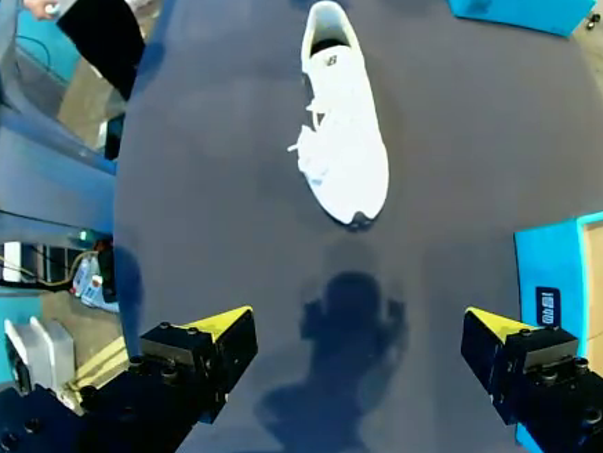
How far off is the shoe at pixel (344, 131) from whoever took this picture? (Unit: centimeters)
30.8 centimetres
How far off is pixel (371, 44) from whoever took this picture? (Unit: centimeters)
39.8 centimetres
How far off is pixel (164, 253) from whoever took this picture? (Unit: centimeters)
41.9 centimetres
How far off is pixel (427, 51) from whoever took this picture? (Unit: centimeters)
38.1 centimetres
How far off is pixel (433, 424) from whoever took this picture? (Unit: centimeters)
32.5 centimetres
